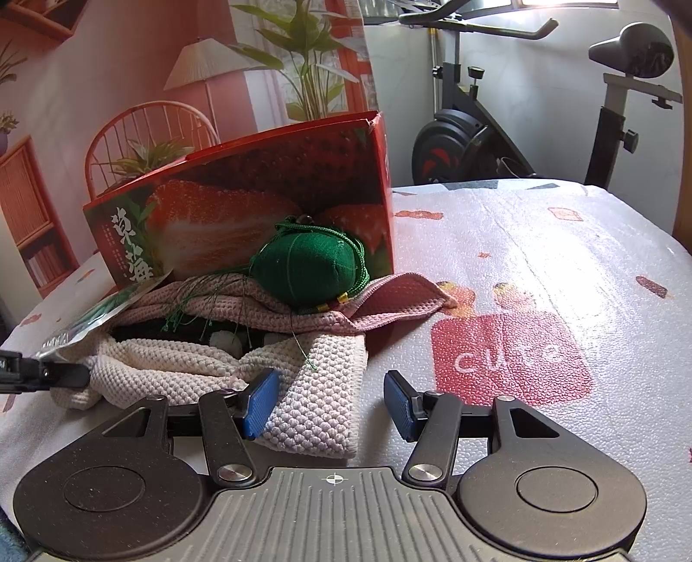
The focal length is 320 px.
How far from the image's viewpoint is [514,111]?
36.37 inches

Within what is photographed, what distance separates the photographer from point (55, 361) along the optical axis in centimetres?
18.0

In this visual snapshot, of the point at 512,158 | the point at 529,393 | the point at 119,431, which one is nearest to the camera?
the point at 119,431

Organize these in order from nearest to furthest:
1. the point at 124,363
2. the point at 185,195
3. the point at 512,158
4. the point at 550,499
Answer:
1. the point at 550,499
2. the point at 124,363
3. the point at 185,195
4. the point at 512,158

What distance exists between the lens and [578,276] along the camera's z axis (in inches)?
8.41

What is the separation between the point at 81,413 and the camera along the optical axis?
0.193 m

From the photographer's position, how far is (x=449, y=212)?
0.365 meters

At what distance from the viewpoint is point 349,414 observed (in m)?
0.122

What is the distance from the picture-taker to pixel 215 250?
0.862 feet

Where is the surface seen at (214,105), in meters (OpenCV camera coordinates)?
(-0.319, -0.541, 0.728)

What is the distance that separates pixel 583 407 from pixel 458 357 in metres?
0.083

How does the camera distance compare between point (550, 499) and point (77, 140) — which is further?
point (77, 140)

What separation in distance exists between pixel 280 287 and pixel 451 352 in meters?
0.109

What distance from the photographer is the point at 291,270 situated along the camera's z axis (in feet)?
0.580

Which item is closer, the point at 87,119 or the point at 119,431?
the point at 119,431

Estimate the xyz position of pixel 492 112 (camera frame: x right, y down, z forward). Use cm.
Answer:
(66.1, -77.6, 103.2)

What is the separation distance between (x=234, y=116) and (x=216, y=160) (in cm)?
70.9

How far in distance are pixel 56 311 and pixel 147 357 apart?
0.400 metres

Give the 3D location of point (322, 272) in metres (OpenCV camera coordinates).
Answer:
(-0.004, -0.016, 0.173)

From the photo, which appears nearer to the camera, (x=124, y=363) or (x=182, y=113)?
(x=124, y=363)

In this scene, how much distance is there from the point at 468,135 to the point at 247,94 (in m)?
0.695

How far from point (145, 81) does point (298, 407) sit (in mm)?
943

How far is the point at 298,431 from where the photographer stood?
0.387ft
